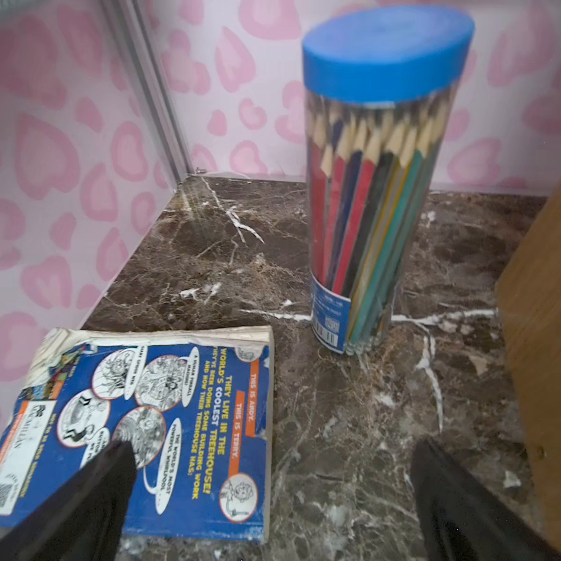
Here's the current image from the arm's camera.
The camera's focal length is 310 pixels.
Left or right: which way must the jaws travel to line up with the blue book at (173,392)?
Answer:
From the hand's current position, the blue book at (173,392) is to the left.
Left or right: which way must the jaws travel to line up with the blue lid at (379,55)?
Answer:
From the hand's current position, the blue lid at (379,55) is to the right.
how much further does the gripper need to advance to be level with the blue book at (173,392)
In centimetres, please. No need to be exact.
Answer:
The gripper's remaining advance to be level with the blue book at (173,392) is 11 centimetres.
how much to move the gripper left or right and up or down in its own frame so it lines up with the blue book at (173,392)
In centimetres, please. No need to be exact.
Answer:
To center the blue book at (173,392) on the tool axis, the gripper moves 7 centimetres to the left and 8 centimetres down.
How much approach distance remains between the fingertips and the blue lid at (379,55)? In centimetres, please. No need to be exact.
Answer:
The blue lid at (379,55) lies ahead of the gripper tips, along the gripper axis, by 8 centimetres.
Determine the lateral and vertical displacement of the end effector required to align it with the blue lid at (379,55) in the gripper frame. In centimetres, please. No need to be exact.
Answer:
In the gripper's frame, pointing the fingers straight at the blue lid at (379,55) calls for a shift of 4 centimetres to the right and 10 centimetres up.
